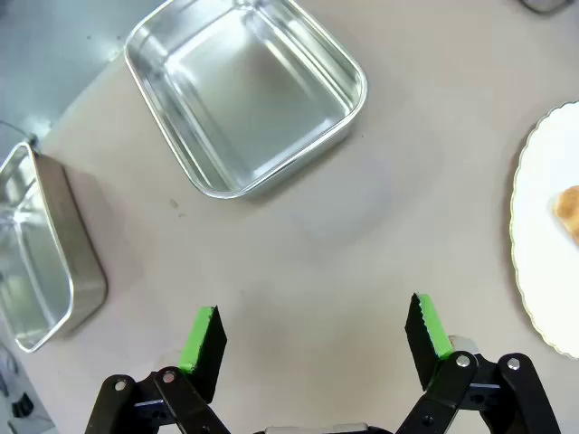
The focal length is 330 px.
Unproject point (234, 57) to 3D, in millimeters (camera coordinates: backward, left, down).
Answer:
(-258, 48, -143)

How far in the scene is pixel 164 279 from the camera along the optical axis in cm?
25.7

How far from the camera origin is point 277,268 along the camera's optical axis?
241 millimetres

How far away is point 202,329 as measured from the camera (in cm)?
12.1

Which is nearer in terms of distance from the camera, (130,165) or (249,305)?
(249,305)

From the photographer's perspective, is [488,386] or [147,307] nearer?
[488,386]

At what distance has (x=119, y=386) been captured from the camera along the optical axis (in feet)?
0.284

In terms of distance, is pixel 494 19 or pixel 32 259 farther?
pixel 32 259

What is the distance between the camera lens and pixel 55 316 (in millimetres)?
278

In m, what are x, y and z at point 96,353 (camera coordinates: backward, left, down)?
(-0.266, 0.190, 0.130)

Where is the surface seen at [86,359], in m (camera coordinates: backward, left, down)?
(-0.268, 0.206, 0.140)

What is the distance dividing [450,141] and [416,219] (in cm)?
6.7

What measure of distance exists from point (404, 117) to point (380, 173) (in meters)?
0.049

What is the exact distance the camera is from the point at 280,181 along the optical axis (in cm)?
24.5

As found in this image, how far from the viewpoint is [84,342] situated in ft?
0.884

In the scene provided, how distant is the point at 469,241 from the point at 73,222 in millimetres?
334

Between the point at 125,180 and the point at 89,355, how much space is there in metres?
0.180

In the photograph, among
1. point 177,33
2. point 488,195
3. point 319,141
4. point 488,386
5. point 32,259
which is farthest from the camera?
point 32,259

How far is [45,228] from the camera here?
28.6 centimetres

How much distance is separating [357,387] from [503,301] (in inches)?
5.09

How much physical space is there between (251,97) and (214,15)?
9.1 centimetres

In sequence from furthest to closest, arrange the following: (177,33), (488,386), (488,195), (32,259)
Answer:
(32,259) > (177,33) > (488,195) > (488,386)

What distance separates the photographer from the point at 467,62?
0.742ft
